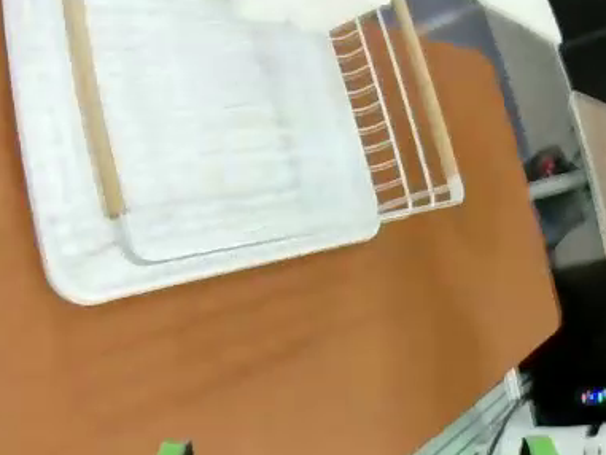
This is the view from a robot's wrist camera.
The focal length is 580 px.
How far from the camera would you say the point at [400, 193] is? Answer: 30.9 inches
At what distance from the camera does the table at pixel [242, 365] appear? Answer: 20.7 inches
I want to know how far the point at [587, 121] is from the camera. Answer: 77.8 inches
